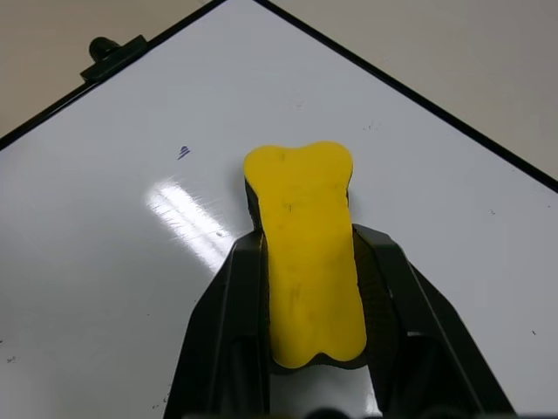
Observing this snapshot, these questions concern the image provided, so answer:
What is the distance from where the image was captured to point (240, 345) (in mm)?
61

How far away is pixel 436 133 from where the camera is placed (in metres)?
0.131

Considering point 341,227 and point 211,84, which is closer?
point 341,227

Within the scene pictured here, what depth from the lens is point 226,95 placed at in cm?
13.7

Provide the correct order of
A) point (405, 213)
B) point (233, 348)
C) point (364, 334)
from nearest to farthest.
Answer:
1. point (233, 348)
2. point (364, 334)
3. point (405, 213)

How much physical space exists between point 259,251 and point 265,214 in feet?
0.061

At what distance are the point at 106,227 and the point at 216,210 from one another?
0.037 m

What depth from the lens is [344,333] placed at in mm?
84

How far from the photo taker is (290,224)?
0.322 ft

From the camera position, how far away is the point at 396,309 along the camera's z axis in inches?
2.57

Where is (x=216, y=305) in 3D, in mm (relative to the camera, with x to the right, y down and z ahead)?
(-11, 19, 68)

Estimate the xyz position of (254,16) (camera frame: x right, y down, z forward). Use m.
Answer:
(-0.009, -0.086, 0.153)

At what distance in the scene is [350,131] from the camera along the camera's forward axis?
130mm

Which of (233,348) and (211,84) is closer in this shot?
(233,348)

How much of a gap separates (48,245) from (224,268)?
0.070m

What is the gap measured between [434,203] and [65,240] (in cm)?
12.5

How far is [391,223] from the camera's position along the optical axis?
116mm

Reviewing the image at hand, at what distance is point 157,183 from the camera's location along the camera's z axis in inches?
4.77

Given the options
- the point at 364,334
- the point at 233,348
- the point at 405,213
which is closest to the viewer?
the point at 233,348

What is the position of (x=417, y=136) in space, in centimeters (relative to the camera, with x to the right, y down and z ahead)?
(5.4, -2.7, 13.0)

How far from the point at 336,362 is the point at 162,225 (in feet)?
0.228

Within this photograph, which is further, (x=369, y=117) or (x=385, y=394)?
(x=369, y=117)
